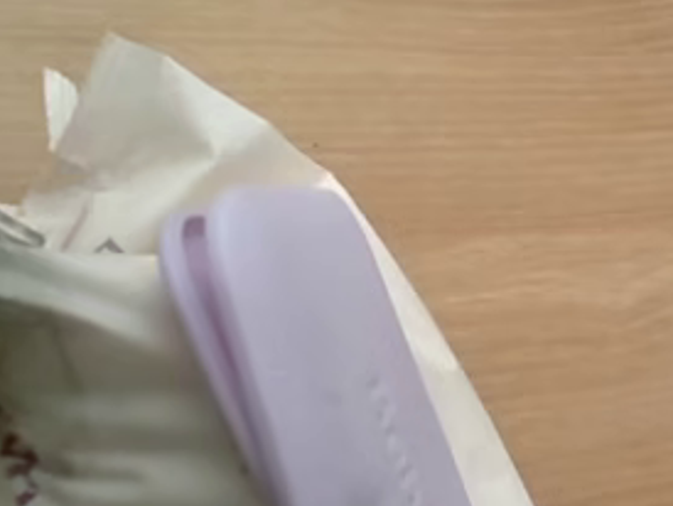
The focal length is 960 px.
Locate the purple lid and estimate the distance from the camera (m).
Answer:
(374,418), 0.128 m

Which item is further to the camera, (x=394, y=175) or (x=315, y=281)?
(x=394, y=175)

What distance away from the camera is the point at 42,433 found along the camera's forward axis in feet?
0.484

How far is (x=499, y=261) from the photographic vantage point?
0.275 meters

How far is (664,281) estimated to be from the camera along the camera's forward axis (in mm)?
294

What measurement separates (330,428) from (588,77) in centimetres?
21.4

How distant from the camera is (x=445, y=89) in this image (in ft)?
0.936

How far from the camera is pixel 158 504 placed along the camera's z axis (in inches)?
5.39

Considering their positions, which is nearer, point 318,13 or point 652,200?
point 318,13

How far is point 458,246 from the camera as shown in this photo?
272mm

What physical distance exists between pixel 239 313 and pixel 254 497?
0.026 metres

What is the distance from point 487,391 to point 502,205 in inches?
2.23

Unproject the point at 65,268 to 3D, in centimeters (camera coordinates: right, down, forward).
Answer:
(-3.7, 0.2, 13.7)

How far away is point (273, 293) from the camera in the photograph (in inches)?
5.03

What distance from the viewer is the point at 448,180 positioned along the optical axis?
277mm

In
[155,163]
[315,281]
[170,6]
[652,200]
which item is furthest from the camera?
[652,200]

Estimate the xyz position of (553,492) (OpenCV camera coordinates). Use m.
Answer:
(0.062, 0.068, 0.261)

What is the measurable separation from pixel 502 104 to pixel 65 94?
0.125 m
